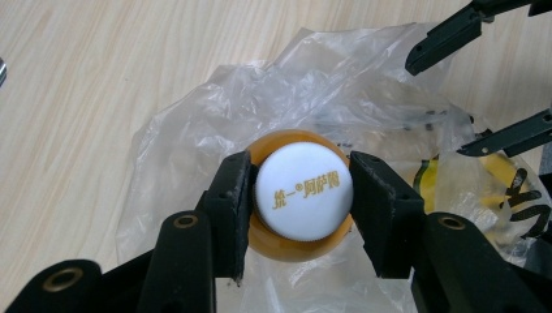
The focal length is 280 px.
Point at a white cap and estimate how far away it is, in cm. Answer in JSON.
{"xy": [303, 187], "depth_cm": 9.1}
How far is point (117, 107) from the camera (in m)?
0.256
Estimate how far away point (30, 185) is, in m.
0.244
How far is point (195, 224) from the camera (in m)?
0.068
